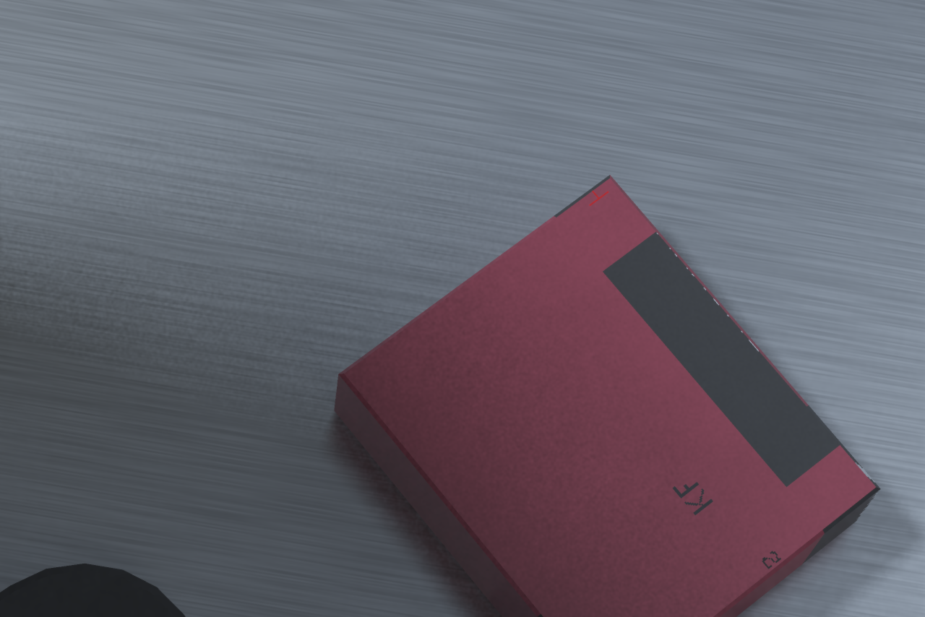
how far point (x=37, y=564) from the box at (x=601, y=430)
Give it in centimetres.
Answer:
12.1
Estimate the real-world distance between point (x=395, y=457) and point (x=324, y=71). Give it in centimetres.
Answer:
9.8
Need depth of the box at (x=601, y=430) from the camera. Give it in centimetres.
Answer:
61.0
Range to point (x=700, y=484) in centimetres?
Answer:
60.8
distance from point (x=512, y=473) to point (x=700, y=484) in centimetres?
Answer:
3.9
